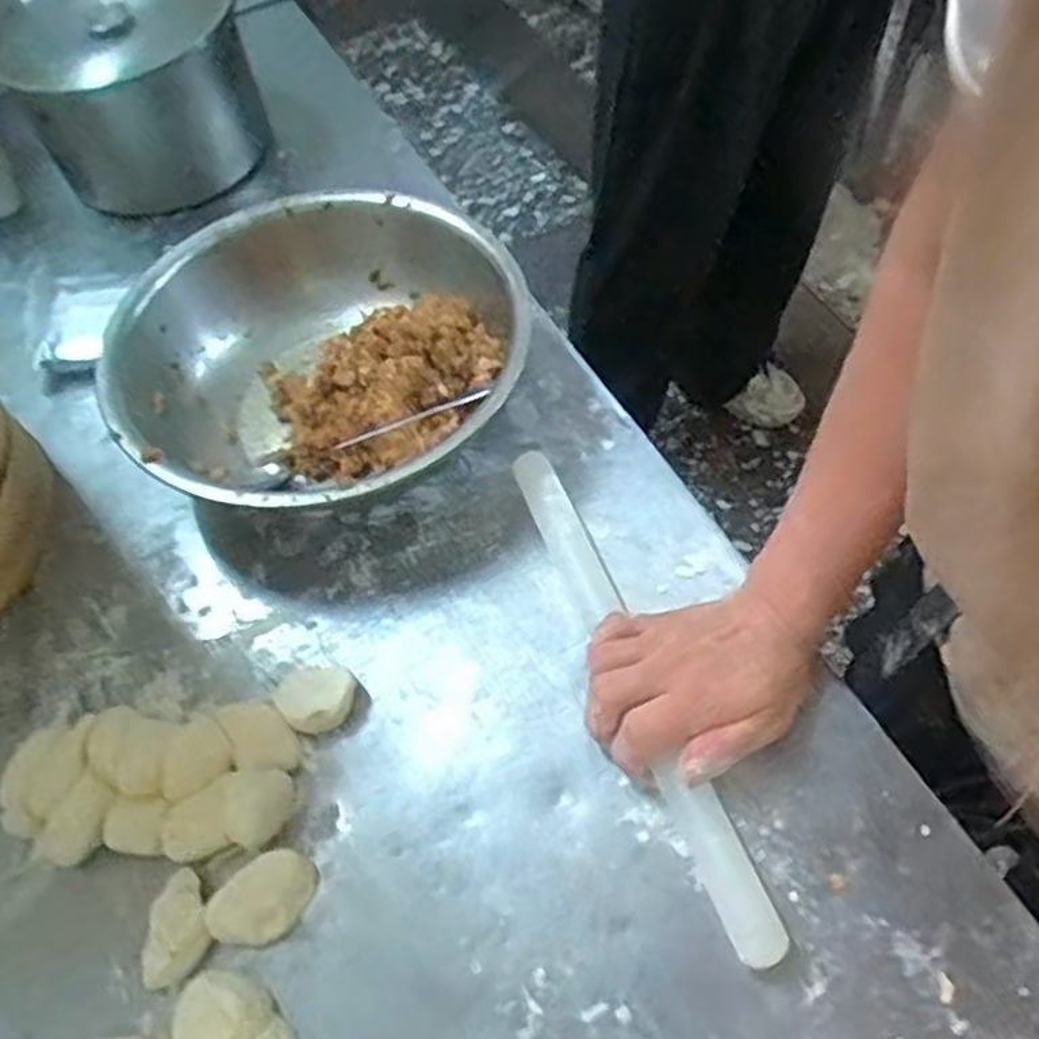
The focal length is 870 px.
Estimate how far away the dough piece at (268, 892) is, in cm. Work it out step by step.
Opposite edges: (220, 943), (307, 857)
Actual size ~ 6.2 cm
Size in pixels = sqrt((307 - 220)**2 + (943 - 857)**2) = 122 px
Distance = focal length * actual size / size in pixels = 870 * 6.2 / 122 = 44.2 cm
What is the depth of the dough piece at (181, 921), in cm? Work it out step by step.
Opposite edges: (188, 866), (165, 989)
Actual size ~ 6.2 cm
Size in pixels = sqrt((188 - 165)**2 + (989 - 866)**2) = 125 px
Distance = focal length * actual size / size in pixels = 870 * 6.2 / 125 = 43.2 cm
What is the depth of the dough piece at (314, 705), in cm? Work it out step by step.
Opposite edges: (271, 696), (355, 696)
Actual size ~ 4.9 cm
Size in pixels = 355 - 271 = 84 px
Distance = focal length * actual size / size in pixels = 870 * 4.9 / 84 = 50.8 cm
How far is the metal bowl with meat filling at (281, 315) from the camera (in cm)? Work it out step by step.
Opposite edges: (102, 343), (531, 343)
Actual size ~ 29.3 cm
Size in pixels = 531 - 102 = 429 px
Distance = focal length * actual size / size in pixels = 870 * 29.3 / 429 = 59.4 cm
